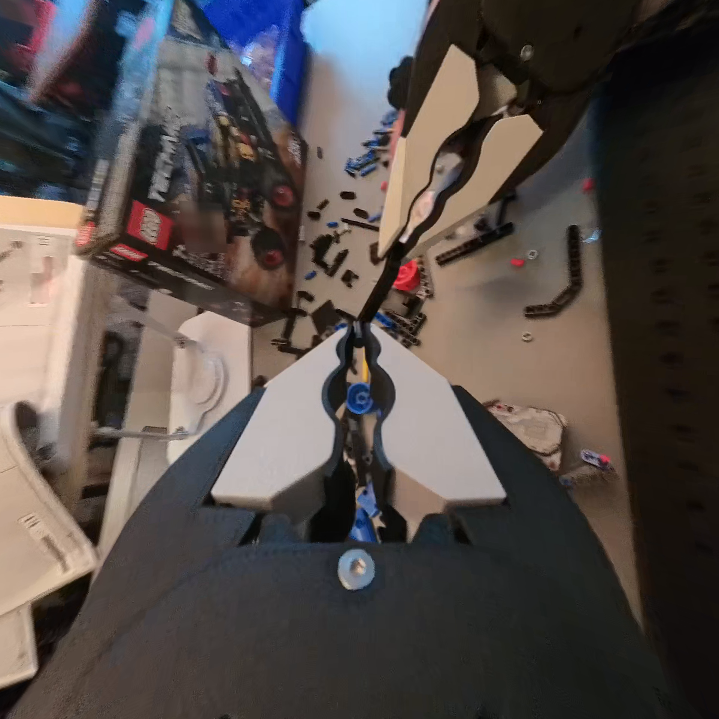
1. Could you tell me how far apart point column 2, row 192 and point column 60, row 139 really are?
Around 0.949 m
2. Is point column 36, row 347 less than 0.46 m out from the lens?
Yes
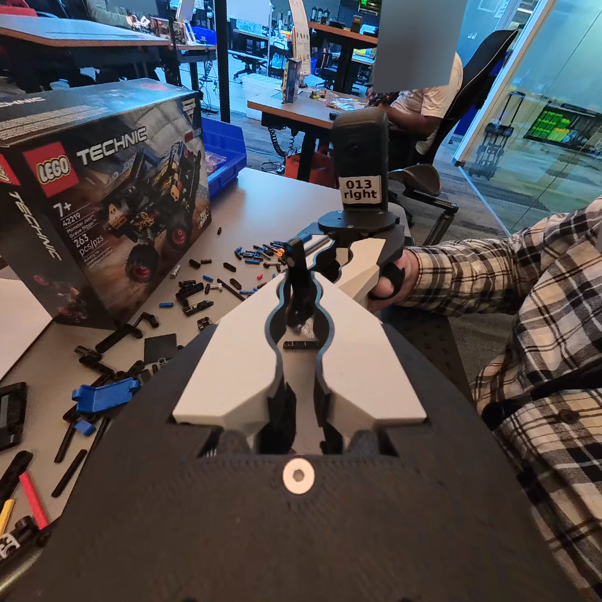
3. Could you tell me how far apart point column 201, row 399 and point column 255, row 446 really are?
Around 0.183 m
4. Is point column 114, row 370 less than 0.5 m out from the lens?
Yes
